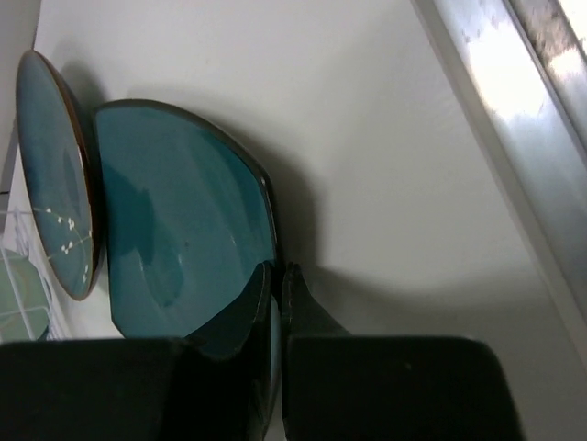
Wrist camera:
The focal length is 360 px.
Operator: Which one's nearer, the surface at (399,102) or the surface at (238,162)?
Robot: Between the surface at (399,102) and the surface at (238,162), the one more in the foreground is the surface at (399,102).
Operator: Need depth of the surface at (221,184) from the camera.
Robot: Seen from the camera, the surface at (221,184) lies at a depth of 16.3cm.
Operator: Now find how far the surface at (243,308) is from the surface at (5,229).
Robot: Straight-line distance, the surface at (5,229) to the surface at (243,308): 67.6cm.
Operator: When you look at this picture and think about how far things are from the camera, which would you say is nearer, the surface at (243,308) or the surface at (63,42)?
Robot: Of the surface at (243,308) and the surface at (63,42), the shallower in depth is the surface at (243,308).
